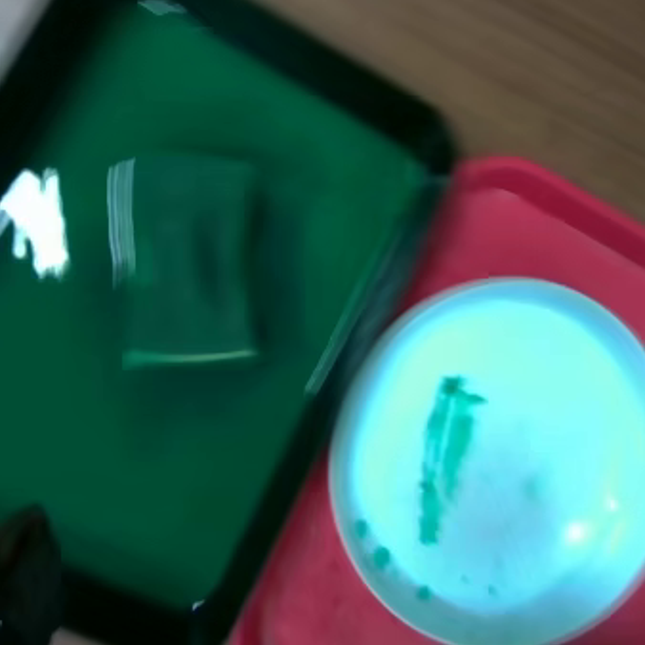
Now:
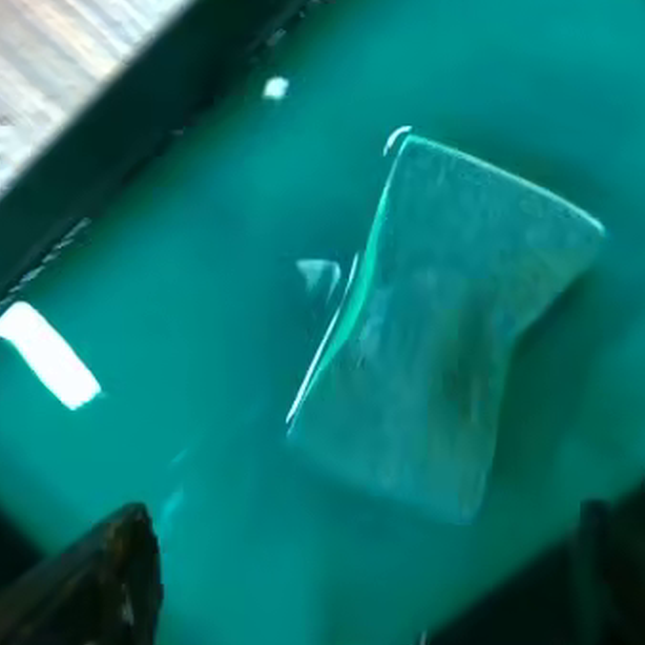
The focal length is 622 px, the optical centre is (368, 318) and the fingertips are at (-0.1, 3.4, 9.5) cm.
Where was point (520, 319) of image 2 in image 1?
[227, 229]
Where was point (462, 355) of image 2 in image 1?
[203, 257]
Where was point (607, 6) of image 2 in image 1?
[212, 63]
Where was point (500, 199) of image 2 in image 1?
[184, 169]
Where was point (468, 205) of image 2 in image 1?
[167, 180]
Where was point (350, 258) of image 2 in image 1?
[120, 251]
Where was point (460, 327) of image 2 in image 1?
[194, 242]
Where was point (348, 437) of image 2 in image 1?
[161, 335]
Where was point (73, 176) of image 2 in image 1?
out of view
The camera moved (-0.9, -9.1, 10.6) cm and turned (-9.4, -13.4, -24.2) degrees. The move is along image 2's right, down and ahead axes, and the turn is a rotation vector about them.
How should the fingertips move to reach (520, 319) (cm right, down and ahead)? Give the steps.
Same point in image 1: (227, 229)
Lens distortion: small
Without the rotation = (227, 229) rotated by (9.4, 13.4, 24.2) degrees = (440, 105)
Parallax in y = 105 - 319 = -214 px
Pixels from centre = 105 - 318 = -213 px
Depth = (focal length * move down - pixels from centre * move ahead) / parallax = (622 * (-9.1) - (-213) * 10.6) / (-214) = (-5660.2 - (-2257.8)) / (-214) = -3402.4 / (-214) = 15.9 cm
Right of the camera = (x - centre x) * depth / focal length = (520 - 368) * 15.9 / 622 = 3.9 cm
Down from the camera = (y - centre y) * depth / focal length = (319 - 318) * 15.9 / 622 = 0.0 cm
Offset = (right, down, depth) - fingertips = (3.9, 0.0, 15.9) - (-0.1, 3.4, 9.5) = (4.0, -3.4, 6.4) cm
Between the fingers? no
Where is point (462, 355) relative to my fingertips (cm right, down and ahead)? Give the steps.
Same point in image 1: (203, 257)
Lens distortion: small
Without the rotation = (203, 257) rotated by (9.4, 13.4, 24.2) degrees = (406, 124)
Parallax in y = 124 - 355 = -231 px
Pixels from centre = 124 - 318 = -194 px
Depth = (focal length * move down - pixels from centre * move ahead) / parallax = (622 * (-9.1) - (-194) * 10.6) / (-231) = (-5660.2 - (-2056.4)) / (-231) = -3603.8 / (-231) = 15.6 cm
Right of the camera = (x - centre x) * depth / focal length = (462 - 368) * 15.6 / 622 = 2.4 cm
Down from the camera = (y - centre y) * depth / focal length = (355 - 318) * 15.6 / 622 = 0.9 cm
Offset = (right, down, depth) - fingertips = (2.4, 0.9, 15.6) - (-0.1, 3.4, 9.5) = (2.5, -2.5, 6.1) cm
Between the fingers? no
